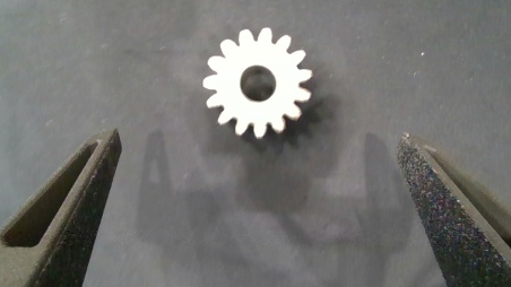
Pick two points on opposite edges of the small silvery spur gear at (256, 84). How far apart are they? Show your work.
Real span: about 3.9 cm
Edge pixels: (254, 133), (260, 32)
Apparent span = sqrt((260 - 254)^2 + (133 - 32)^2) = 101 px
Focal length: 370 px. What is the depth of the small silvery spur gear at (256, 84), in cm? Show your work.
Distance from the camera = focal length * real span / apparent span = 370 * 3.9 / 101 = 14.3 cm
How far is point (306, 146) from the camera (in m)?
0.17
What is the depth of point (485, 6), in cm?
15.8
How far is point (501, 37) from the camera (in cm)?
15.9
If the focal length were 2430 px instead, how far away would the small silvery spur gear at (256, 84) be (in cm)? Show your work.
Distance from the camera = focal length * real span / apparent span = 2430 * 3.9 / 101 = 93.8 cm
